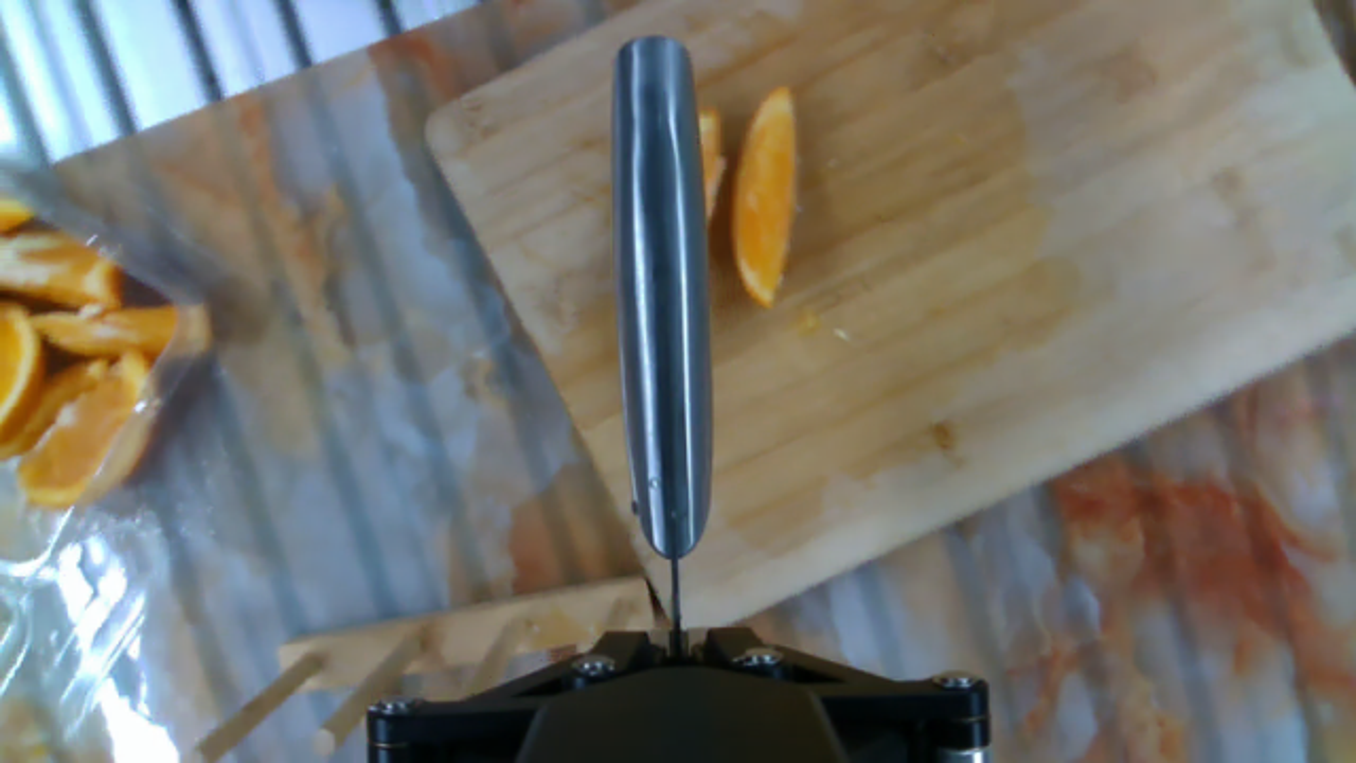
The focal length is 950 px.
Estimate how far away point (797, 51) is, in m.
0.375
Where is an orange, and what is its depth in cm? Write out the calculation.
Pixel: (765, 179)
Opposite edges: (764, 100), (764, 306)
Span in the image = 306 - 100 = 206 px
Actual span ≈ 7.8 cm
Distance from the camera = focal length × actual span / span in the image = 950 × 7.8 / 206 = 36.0 cm
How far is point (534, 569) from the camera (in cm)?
40.9
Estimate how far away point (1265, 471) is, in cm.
39.9
